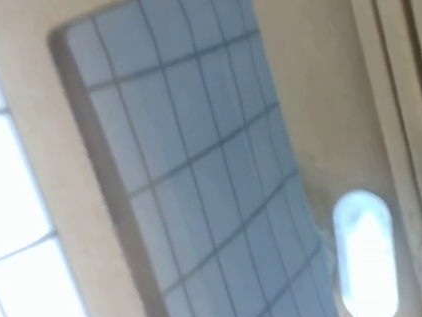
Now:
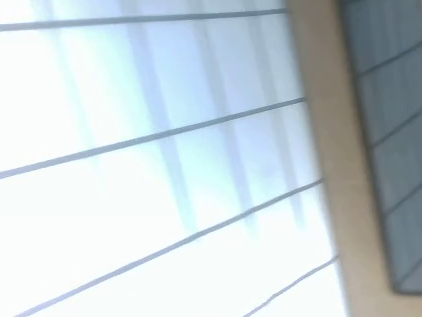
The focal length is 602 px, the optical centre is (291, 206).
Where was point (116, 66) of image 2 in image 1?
out of view
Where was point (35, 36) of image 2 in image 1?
out of view
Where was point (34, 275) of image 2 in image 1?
out of view
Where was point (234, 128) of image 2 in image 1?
out of view
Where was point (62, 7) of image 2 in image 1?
out of view
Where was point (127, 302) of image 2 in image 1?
out of view
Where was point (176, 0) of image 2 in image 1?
out of view
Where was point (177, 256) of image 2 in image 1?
out of view
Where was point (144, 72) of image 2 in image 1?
out of view
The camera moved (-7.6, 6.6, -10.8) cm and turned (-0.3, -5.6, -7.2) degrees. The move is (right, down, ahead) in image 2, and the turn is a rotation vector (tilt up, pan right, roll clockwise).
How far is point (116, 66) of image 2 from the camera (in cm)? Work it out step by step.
Same point in image 1: out of view, so can't triangulate
Depth by eye: about 25.3 cm
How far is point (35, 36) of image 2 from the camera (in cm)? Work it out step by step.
Same point in image 1: out of view, so can't triangulate
Depth by eye: about 22.5 cm
